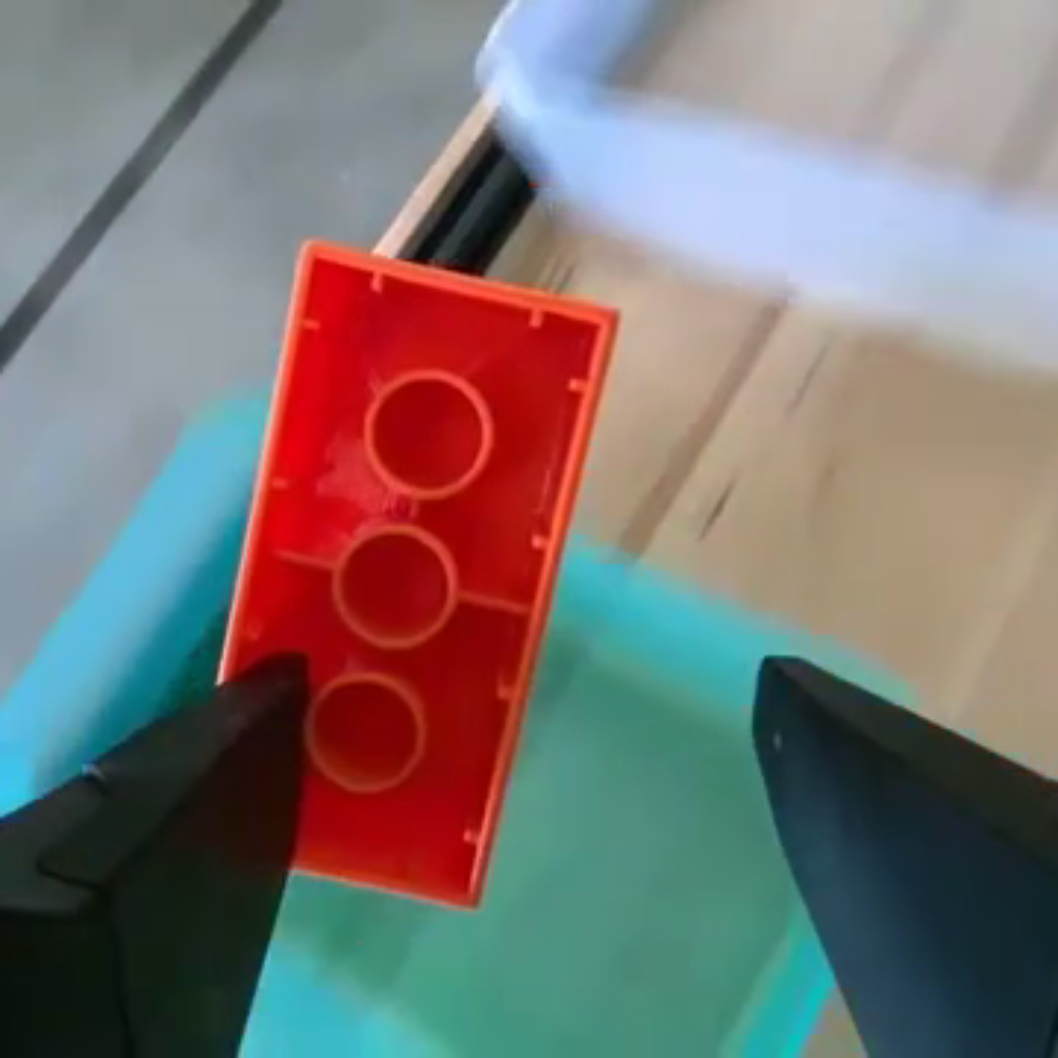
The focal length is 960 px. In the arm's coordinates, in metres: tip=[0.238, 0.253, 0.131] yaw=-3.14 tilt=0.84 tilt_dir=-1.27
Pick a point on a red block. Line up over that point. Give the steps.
Red block: pixel (412, 574)
Where the gripper would land: (552, 704)
Offset right in the picture ≈ -0.013 m
Offset up in the picture ≈ 0.013 m
Picture right, in the arm's axes = (cos(yaw), sin(yaw)) = (cos(-3.14), sin(-3.14)) = (-1.000, -0.002)
Picture up, in the arm's axes = (-sin(yaw), cos(yaw)) = (0.002, -1.000)
Move = offset right × picture right + offset up × picture up = -0.013 × (-1.000, -0.002) + 0.013 × (0.002, -1.000) = (0.013, -0.013) m
New position = tip + move = (0.238, 0.253) + (0.013, -0.013) = (0.251, 0.240) m
Length of the move = √(0.013² + (-0.013)²) = 0.018 m
Lined up before moving (within 0.02 m)? 0.018 < 0.02, so yes
